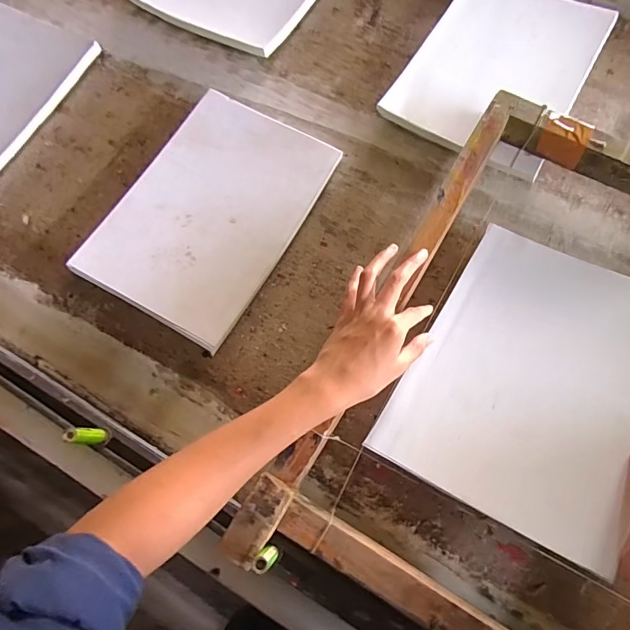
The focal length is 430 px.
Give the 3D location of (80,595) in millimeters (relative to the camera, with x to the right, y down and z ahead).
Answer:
(-131, 159, 255)

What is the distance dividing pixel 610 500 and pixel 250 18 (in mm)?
684

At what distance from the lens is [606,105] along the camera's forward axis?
51.1 cm

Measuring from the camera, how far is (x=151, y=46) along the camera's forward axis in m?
0.62

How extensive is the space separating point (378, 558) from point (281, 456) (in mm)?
116

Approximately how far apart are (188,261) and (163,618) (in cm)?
67.6

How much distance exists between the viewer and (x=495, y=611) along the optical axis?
36.5cm

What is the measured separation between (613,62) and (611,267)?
0.29m

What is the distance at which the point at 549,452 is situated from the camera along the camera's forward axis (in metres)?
0.38

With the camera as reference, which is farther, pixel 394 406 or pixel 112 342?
pixel 112 342

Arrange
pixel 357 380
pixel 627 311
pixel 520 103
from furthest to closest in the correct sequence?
1. pixel 520 103
2. pixel 627 311
3. pixel 357 380

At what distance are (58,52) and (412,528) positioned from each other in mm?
723

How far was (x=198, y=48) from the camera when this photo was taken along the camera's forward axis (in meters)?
0.60

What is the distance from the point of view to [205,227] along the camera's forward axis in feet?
1.65

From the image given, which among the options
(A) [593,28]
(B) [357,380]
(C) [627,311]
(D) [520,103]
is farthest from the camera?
(A) [593,28]

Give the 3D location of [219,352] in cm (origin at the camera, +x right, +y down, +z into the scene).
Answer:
(-9.7, 4.0, 46.6)

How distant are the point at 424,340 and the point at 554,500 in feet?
0.59

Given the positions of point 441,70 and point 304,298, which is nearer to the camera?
point 304,298

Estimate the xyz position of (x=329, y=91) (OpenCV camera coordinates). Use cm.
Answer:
(2.2, -28.7, 56.3)

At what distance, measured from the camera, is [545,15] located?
0.54 metres

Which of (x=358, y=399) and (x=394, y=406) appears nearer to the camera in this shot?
(x=358, y=399)

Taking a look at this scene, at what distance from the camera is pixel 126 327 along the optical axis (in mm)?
487

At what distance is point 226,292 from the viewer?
0.47 meters
